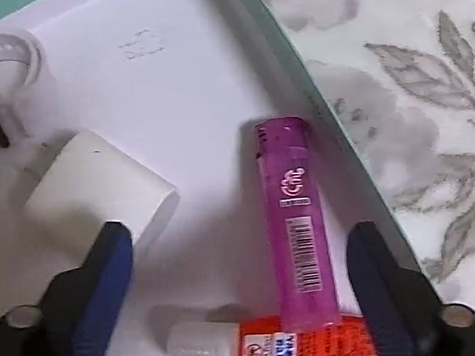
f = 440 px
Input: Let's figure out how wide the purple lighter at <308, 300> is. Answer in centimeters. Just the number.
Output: 1.9
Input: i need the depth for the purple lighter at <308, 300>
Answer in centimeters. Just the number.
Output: 13.3
